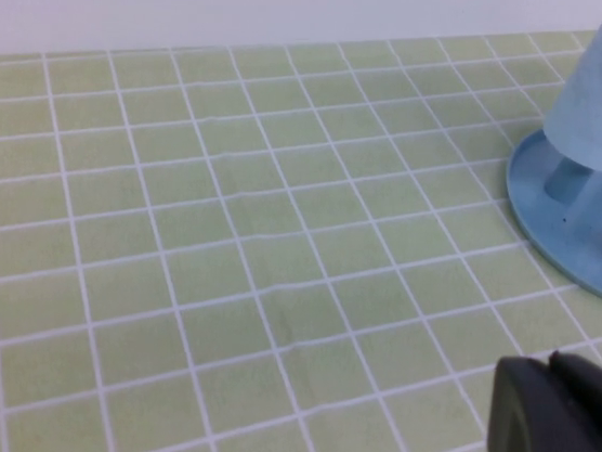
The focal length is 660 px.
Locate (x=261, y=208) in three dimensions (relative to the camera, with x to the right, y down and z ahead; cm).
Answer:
(-2.7, -1.2, 44.8)

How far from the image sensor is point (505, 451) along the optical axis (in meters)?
0.106

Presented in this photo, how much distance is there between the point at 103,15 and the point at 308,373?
1.058 feet

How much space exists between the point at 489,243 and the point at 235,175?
18.2 cm

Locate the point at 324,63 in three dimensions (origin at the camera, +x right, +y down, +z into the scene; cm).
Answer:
(2.0, -14.0, 57.2)

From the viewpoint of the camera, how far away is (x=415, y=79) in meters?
0.573

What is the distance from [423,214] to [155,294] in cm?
19.3

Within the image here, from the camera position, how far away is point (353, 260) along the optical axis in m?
0.426

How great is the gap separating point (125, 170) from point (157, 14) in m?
0.143

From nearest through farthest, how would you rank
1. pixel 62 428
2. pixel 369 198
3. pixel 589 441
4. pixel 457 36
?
pixel 589 441, pixel 62 428, pixel 369 198, pixel 457 36

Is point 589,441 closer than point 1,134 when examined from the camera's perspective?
Yes

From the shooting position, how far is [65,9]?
0.498 metres

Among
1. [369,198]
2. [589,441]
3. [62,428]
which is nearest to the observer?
[589,441]

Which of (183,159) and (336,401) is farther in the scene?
(183,159)

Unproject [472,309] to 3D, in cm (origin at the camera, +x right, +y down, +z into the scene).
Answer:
(10.6, 5.2, 40.9)

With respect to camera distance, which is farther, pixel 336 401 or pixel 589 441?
pixel 336 401

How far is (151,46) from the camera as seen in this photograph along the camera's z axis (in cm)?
54.1

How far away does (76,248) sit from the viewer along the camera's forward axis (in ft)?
1.336

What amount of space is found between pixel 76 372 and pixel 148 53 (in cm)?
29.4

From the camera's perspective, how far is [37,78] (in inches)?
20.04

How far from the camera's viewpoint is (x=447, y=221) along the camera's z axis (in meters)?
0.460

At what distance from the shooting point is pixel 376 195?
47.0 centimetres

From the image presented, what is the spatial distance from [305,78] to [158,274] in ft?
0.773
